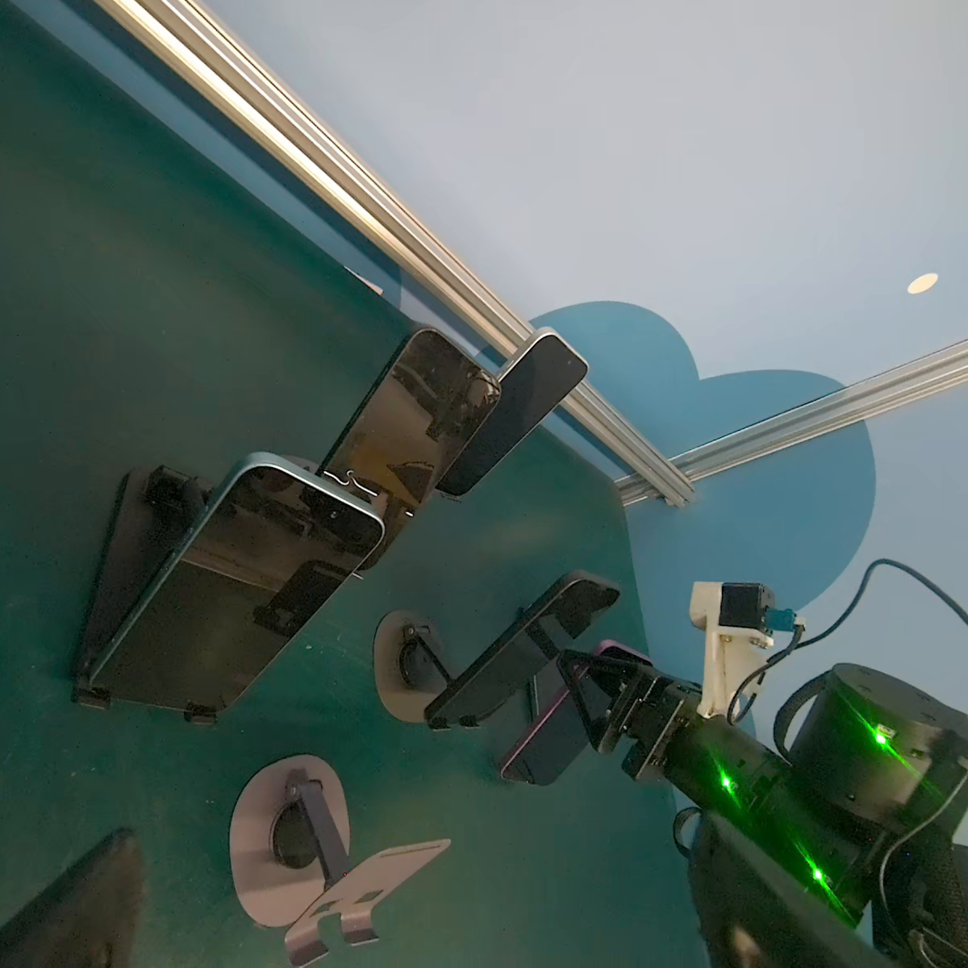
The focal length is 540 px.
Prompt: If the true camera distance of the purple phone at pixel x=551, y=744 were mistakenly recorded as the distance of the blue-edged phone at pixel x=282, y=536, would the recorded value for the blue-edged phone at pixel x=282, y=536 be too high or too low?
Response: Too high

Prompt: Does `assert z(the blue-edged phone at pixel x=282, y=536) <= z(the purple phone at pixel x=551, y=744)` pass, with z the distance along the camera's optical axis?
Response: Yes

Prompt: For someone facing the camera, would it be right to tell them the purple phone at pixel x=551, y=744 is on their left compared to the blue-edged phone at pixel x=282, y=536?
Response: Yes

Prompt: Once the picture is given a quarter turn to the right, is the blue-edged phone at pixel x=282, y=536 positioned lower or higher than the purple phone at pixel x=551, y=744?
Response: Higher

